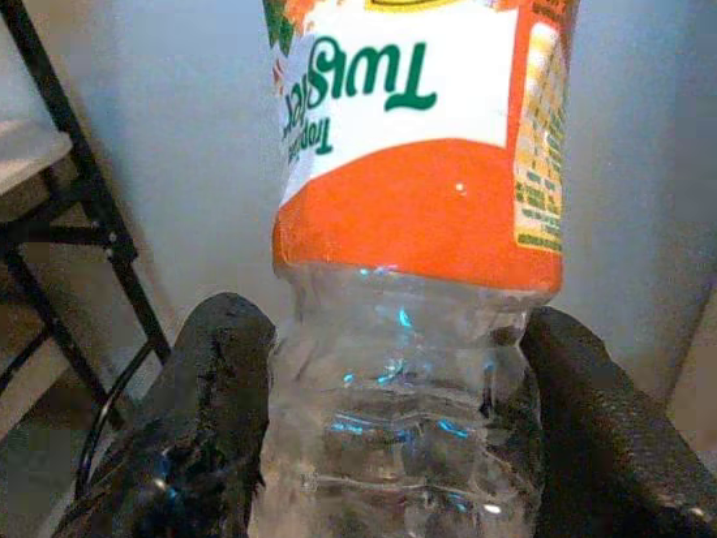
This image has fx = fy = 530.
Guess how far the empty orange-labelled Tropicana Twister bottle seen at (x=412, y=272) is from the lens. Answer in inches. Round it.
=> Around 3 in.
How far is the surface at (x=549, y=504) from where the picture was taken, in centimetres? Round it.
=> That's 7 cm.
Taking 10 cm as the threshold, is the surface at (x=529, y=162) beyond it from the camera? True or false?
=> False
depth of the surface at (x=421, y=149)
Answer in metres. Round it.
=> Approximately 0.07 m.
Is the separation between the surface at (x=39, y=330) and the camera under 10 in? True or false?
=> False
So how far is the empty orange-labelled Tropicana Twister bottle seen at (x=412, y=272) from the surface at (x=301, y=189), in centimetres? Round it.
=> I'd say 2 cm.
